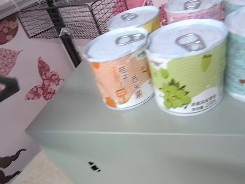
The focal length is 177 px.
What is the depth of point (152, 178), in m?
0.229
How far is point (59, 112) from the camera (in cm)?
23.8
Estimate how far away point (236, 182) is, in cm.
18.9
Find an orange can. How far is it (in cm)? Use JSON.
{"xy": [122, 68], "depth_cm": 17.5}
